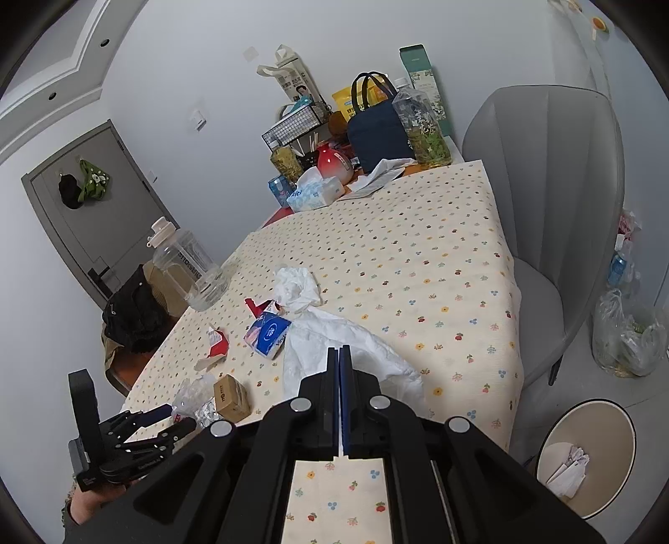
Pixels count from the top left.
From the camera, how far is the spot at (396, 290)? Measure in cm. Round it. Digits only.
29
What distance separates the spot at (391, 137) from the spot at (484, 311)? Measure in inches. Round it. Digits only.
22
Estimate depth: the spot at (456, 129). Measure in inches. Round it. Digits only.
30
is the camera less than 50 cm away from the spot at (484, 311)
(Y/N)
Y
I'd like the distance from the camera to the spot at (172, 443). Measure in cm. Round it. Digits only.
20
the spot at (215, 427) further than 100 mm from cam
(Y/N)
N
